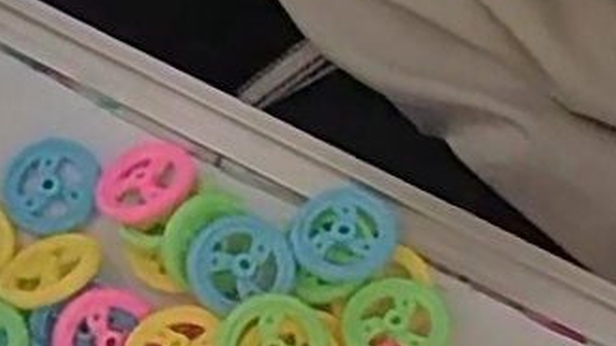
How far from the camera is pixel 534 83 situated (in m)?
0.409

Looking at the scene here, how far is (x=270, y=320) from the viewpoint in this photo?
279mm

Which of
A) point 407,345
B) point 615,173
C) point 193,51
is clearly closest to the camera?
point 407,345

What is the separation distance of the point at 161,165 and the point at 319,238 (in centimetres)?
5.3

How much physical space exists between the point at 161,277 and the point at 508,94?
0.172 meters

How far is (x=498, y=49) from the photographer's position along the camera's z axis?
0.410m

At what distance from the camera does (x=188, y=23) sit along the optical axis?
1.711 ft

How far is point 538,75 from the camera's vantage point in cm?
40.9

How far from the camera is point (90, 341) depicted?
29.4cm

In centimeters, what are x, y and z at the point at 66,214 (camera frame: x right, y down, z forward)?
(-7.2, 1.2, 31.6)

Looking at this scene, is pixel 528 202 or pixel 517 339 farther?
pixel 528 202

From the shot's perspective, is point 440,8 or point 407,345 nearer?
point 407,345

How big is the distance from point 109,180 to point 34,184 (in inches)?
0.95

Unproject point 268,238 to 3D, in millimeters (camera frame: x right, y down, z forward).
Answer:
(-11, 19, 299)

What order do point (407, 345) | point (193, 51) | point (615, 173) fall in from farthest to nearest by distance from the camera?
point (193, 51), point (615, 173), point (407, 345)

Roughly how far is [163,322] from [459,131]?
16.8 centimetres

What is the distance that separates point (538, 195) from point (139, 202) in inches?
6.80

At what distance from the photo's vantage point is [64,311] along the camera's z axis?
0.293 meters

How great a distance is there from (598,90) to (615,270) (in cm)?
7.1

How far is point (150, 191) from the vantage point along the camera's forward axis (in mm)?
308

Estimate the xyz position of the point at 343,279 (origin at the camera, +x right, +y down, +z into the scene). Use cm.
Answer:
(1.0, 3.0, 29.6)

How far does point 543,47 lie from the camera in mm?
410
